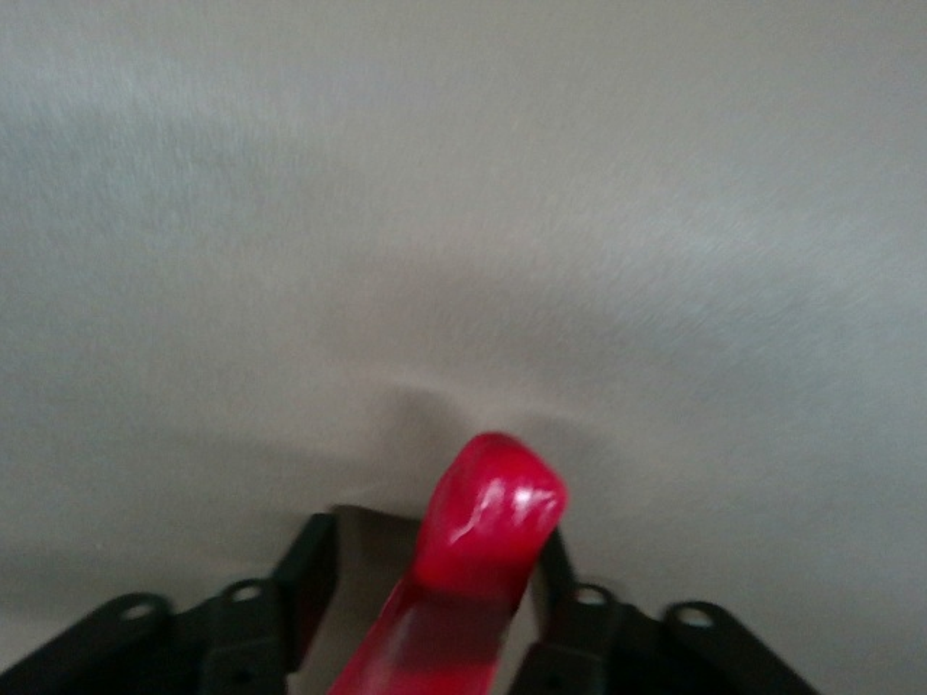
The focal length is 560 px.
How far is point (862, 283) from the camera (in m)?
0.152
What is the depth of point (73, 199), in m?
0.134
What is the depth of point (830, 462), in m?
0.162
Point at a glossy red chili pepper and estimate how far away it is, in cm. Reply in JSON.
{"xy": [485, 520], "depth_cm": 12.0}
